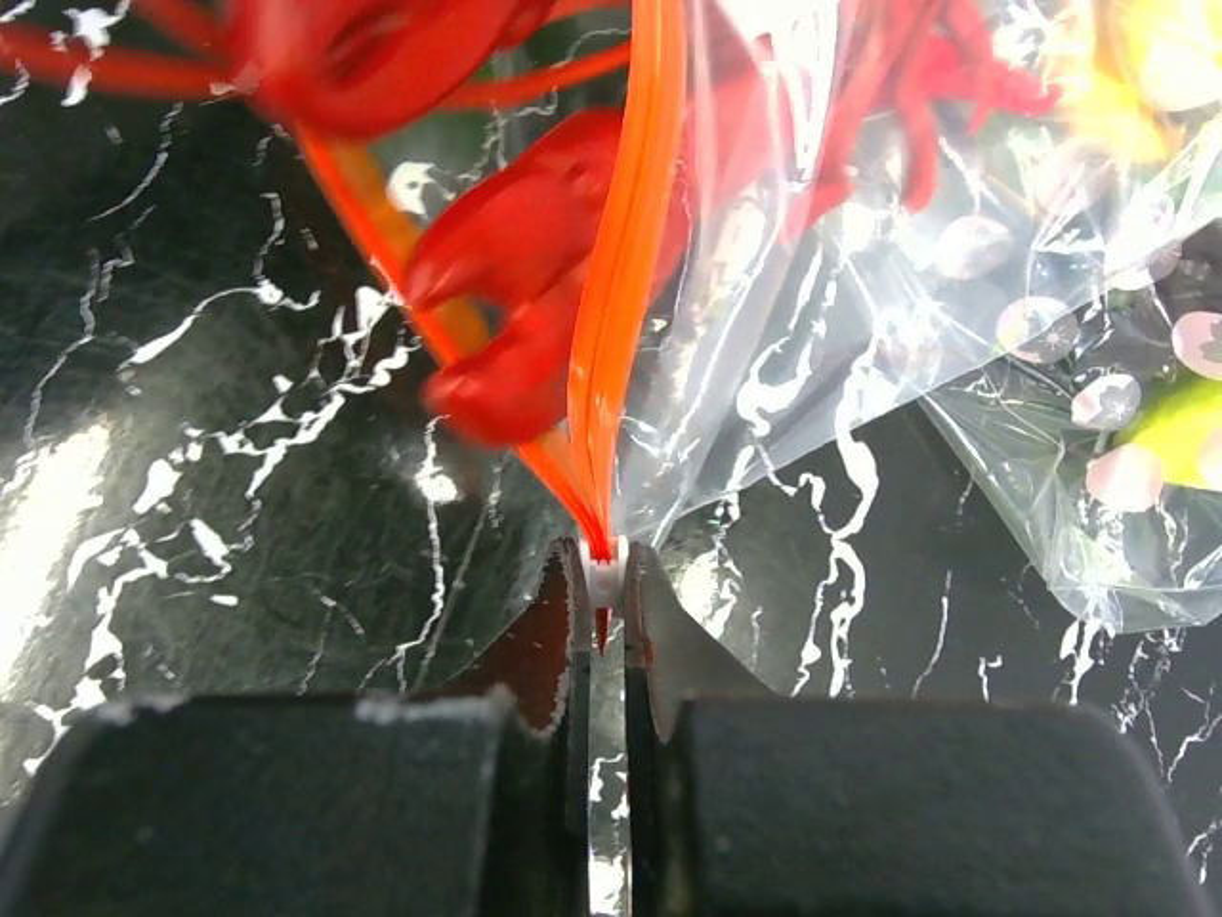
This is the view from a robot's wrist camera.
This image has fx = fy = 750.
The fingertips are 9 centimetres off the counter.
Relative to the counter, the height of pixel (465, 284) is 11 centimetres.
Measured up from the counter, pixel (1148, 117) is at 6 centimetres.
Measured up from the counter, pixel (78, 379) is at 0 centimetres.
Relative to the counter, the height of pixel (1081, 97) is 6 centimetres.
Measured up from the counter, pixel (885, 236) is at 2 centimetres.
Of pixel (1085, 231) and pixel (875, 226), pixel (1085, 231) is higher.
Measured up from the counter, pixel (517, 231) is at 11 centimetres.
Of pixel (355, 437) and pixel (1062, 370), pixel (355, 437) is lower.
